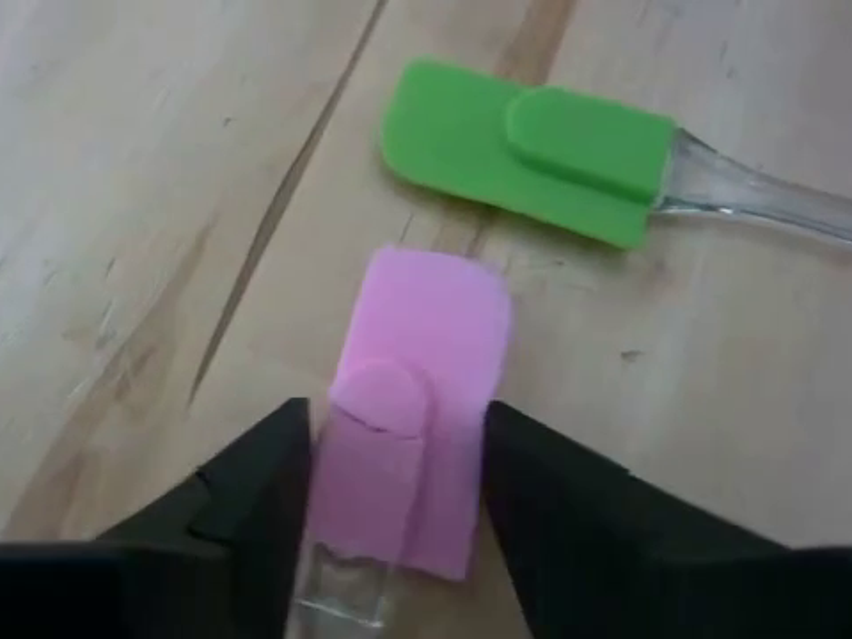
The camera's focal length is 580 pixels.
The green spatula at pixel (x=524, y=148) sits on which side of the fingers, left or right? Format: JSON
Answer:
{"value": "right"}
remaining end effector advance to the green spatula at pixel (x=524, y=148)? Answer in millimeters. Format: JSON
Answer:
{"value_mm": 23}
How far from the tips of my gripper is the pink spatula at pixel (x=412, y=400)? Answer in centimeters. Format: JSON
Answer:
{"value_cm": 0.8}
